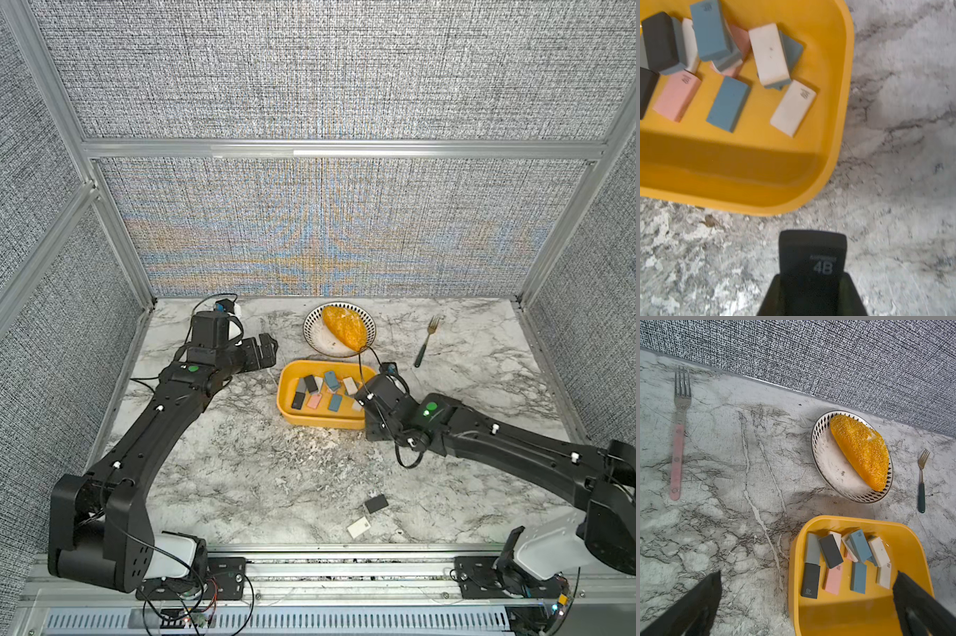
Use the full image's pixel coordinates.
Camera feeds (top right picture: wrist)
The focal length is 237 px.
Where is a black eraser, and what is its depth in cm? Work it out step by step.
Position in the image: (813, 252)
Edges: (782, 287), (838, 287)
Size in the image = 838 - 782 = 56 px
Actual size ≈ 2.1 cm
Depth = focal length · actual size / size in the image = 237 · 2.1 / 56 = 8.9 cm
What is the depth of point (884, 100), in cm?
22.4
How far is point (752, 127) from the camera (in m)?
0.22
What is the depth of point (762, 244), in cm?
21.3
